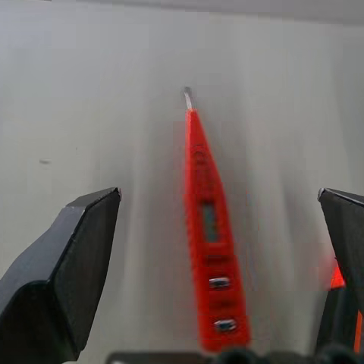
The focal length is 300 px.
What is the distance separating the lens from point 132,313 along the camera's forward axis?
0.105 m

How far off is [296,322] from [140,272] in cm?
6.1

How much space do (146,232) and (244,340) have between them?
0.053 metres

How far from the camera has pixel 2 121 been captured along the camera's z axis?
139mm

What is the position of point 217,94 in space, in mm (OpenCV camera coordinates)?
(19, -45, 154)

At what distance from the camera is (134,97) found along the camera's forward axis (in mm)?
150

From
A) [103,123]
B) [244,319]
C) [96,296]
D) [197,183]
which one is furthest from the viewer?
[103,123]

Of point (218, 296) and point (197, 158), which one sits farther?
point (197, 158)

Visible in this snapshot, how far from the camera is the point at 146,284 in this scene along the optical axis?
11.0 cm

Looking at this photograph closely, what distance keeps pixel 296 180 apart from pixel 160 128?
0.068m

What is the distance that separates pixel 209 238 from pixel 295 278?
39 mm

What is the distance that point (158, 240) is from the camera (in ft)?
0.391

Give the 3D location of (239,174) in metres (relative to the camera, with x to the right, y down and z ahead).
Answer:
(0.026, -0.004, 0.135)

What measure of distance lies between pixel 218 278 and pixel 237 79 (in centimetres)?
10.7

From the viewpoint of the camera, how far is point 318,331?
108 millimetres

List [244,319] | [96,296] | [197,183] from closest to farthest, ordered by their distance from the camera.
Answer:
[96,296], [244,319], [197,183]

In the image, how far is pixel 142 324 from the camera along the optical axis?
10.3cm

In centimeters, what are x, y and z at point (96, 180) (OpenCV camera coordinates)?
(-3.7, -0.1, 12.9)

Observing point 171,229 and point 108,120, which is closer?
point 171,229

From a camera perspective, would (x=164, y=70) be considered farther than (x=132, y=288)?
Yes

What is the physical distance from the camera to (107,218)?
9.0 centimetres

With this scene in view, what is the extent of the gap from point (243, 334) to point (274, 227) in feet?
0.153

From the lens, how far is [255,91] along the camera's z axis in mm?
157
